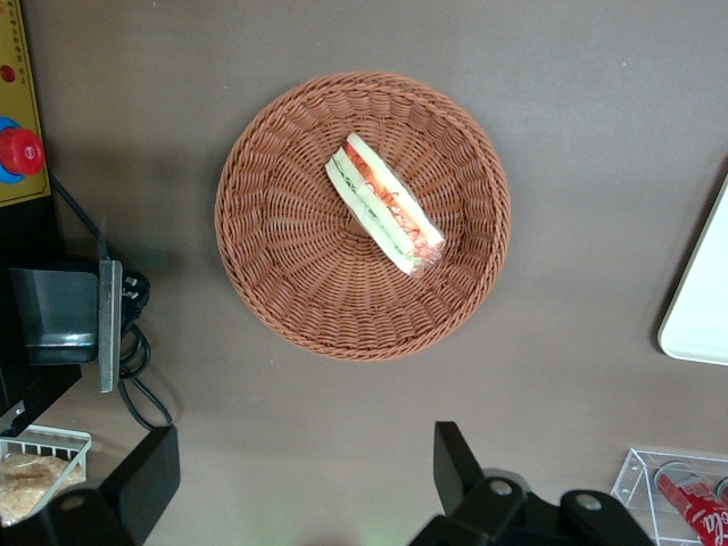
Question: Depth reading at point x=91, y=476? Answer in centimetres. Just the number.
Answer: 62.0

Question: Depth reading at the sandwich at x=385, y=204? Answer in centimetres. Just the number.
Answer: 38.9

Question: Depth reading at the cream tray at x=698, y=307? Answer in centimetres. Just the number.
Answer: 53.1

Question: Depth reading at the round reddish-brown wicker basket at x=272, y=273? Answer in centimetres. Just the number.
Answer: 49.4

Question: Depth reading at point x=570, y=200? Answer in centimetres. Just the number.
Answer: 48.8

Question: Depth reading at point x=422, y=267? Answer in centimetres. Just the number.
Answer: 37.7

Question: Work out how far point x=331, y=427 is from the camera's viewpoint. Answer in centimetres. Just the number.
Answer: 59.2

